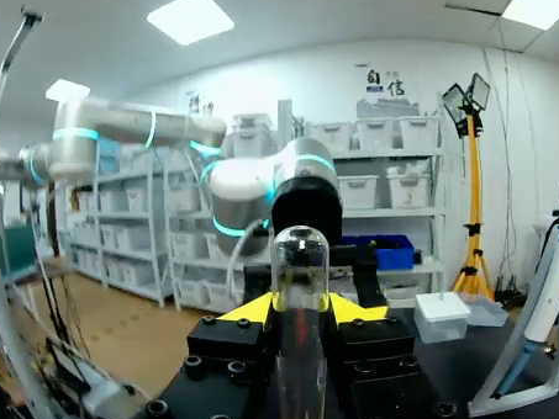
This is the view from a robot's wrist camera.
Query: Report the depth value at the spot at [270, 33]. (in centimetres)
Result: 212.9 centimetres
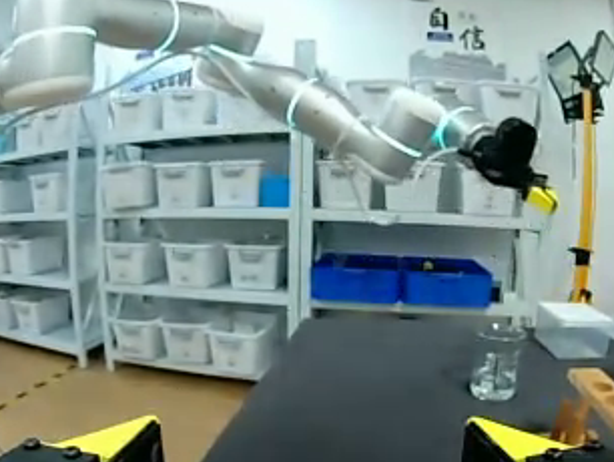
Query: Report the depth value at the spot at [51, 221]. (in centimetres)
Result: 275.4 centimetres
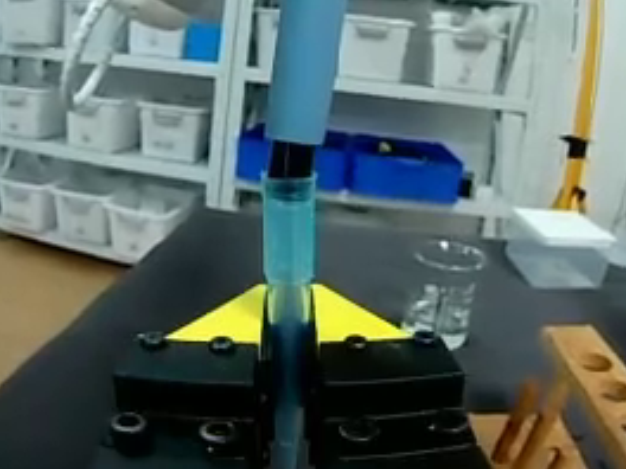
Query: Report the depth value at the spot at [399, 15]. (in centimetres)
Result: 206.2 centimetres
